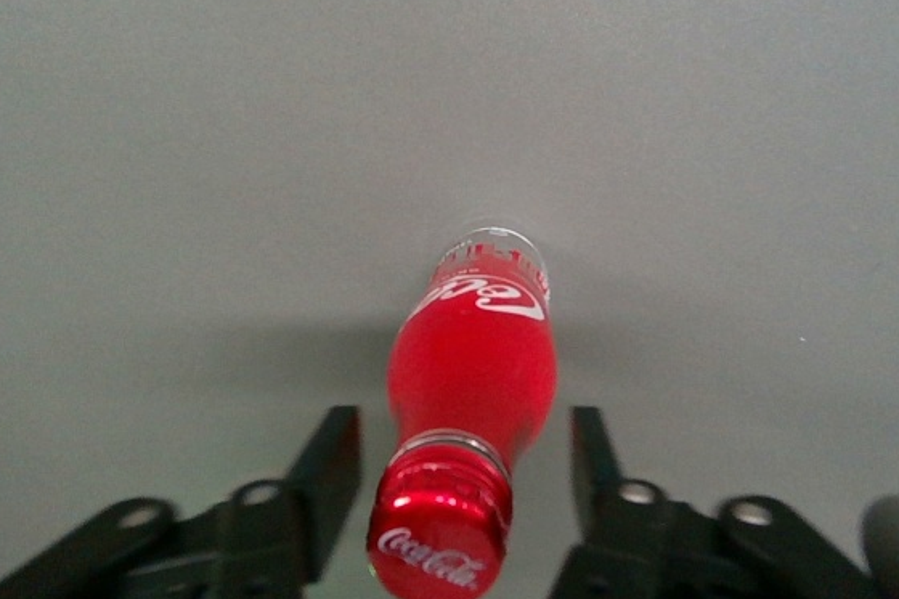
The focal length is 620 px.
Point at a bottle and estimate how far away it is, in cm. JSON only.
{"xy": [472, 363], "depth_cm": 15.2}
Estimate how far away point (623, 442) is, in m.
0.311
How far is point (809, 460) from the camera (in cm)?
31.1
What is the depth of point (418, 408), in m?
0.141
